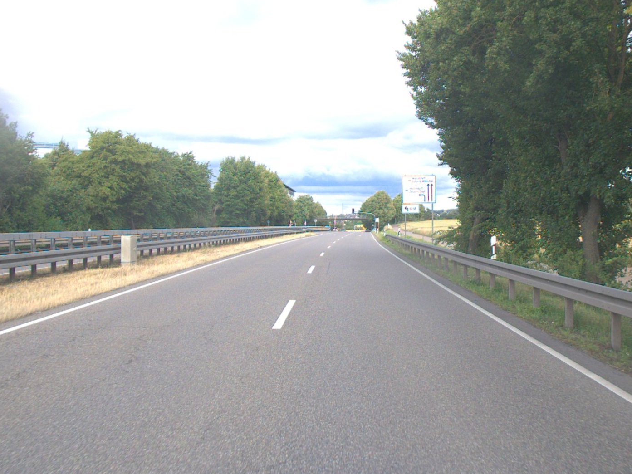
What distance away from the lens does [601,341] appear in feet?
33.1

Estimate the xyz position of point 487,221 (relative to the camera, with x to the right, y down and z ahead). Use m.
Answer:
(6.85, -0.61, 28.95)

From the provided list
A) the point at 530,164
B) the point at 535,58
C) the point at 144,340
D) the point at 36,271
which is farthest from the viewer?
the point at 36,271

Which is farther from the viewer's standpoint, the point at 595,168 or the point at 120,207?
the point at 120,207

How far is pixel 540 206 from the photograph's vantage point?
2078 cm

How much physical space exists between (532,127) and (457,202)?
1812cm

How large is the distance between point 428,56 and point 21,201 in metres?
35.7

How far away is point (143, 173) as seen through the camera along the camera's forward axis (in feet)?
223

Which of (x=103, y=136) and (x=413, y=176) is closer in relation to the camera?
(x=413, y=176)

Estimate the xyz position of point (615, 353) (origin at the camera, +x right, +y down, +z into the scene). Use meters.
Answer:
(3.77, 1.40, 9.08)

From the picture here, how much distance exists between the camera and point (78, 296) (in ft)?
46.9

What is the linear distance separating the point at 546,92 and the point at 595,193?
103 inches

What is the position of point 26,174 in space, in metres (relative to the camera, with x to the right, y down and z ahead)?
(-18.34, -3.81, 47.51)

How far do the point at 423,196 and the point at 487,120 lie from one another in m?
24.0

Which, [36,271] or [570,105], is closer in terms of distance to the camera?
[570,105]

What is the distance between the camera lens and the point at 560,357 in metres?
8.42

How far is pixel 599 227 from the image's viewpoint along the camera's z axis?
19.2 metres

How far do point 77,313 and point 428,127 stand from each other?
2550cm

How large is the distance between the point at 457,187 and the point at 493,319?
2782cm

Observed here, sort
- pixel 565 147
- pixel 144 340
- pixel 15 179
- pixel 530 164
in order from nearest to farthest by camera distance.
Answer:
1. pixel 144 340
2. pixel 565 147
3. pixel 530 164
4. pixel 15 179

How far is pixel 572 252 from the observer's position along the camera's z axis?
59.6ft

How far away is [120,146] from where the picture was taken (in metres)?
64.7

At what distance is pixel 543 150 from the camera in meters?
20.0
